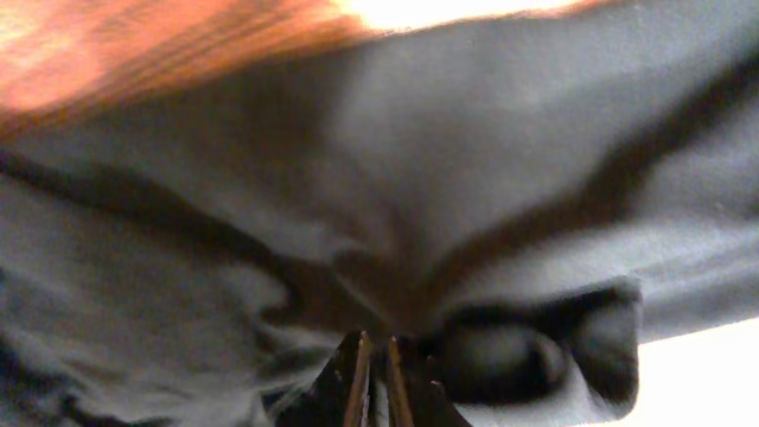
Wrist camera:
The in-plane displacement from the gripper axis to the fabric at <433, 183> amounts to 16 millimeters to the right and 31 millimeters up.
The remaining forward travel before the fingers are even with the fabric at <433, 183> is 34 millimeters.
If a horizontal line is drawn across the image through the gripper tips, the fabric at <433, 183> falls above it.
